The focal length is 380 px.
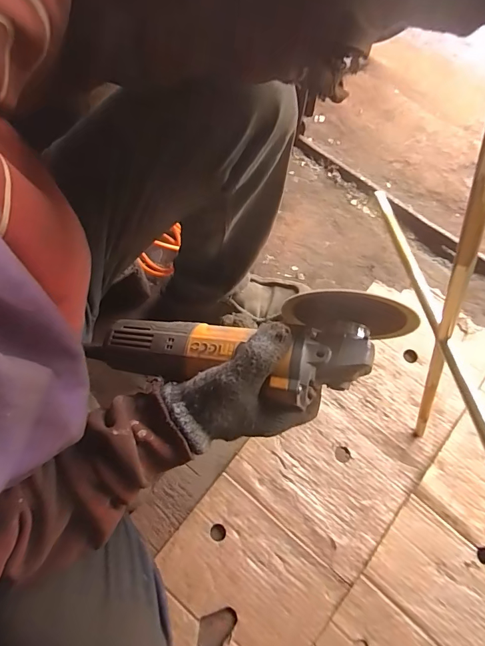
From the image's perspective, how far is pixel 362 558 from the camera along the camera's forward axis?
0.57 metres

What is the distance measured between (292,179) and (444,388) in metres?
0.55

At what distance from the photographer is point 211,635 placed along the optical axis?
1.754 feet

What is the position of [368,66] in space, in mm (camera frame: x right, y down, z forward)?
(342, -700, 1048)

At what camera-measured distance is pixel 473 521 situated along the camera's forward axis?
58.3 centimetres

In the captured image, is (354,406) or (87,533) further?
(354,406)

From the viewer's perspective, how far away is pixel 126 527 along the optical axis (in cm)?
39.4

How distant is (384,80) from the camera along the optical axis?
1032mm

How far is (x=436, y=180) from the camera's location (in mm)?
899

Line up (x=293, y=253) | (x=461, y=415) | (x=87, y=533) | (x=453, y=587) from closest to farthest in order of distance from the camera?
1. (x=87, y=533)
2. (x=453, y=587)
3. (x=461, y=415)
4. (x=293, y=253)

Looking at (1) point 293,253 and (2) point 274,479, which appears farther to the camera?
(1) point 293,253

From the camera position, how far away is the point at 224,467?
24.06 inches

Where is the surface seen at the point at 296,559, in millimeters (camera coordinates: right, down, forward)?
(80, 350, 570)

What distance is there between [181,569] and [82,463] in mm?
347

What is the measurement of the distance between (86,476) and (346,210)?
0.75 meters

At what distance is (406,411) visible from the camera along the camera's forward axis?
0.66 m

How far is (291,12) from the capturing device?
239 millimetres

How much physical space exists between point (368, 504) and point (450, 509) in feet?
0.40

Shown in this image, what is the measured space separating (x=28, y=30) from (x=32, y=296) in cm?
16.2

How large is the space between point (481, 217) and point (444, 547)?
1.717 feet

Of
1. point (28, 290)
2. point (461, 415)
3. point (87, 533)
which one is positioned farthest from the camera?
point (461, 415)

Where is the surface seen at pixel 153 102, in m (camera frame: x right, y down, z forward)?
(-0.082, -0.203, 0.353)
